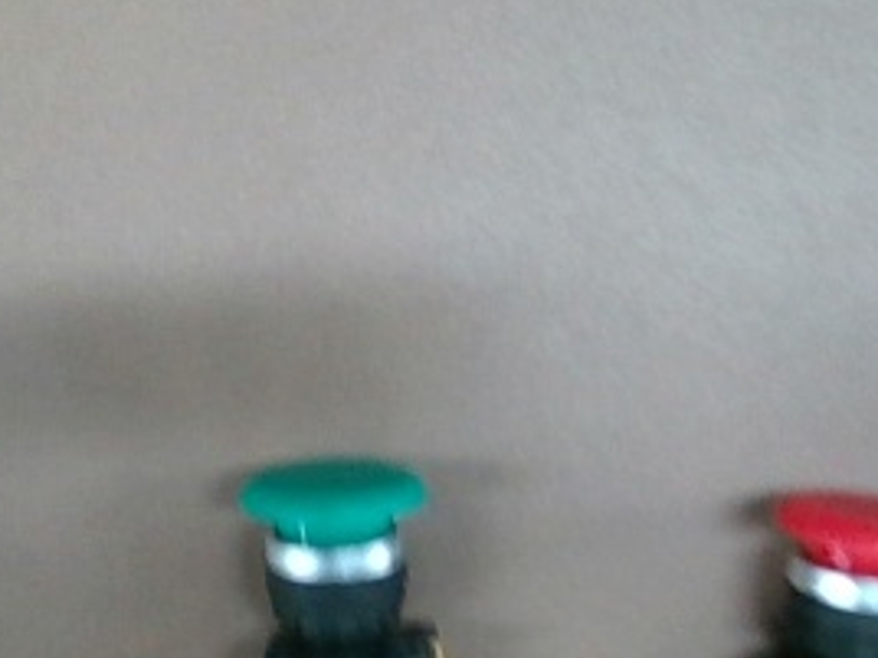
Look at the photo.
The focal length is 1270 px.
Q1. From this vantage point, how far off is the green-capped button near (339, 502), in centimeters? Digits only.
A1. 24.6

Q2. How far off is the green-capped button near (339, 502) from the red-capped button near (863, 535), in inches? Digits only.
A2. 4.1

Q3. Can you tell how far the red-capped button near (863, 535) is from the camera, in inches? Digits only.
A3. 9.8

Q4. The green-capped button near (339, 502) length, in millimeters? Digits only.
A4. 36

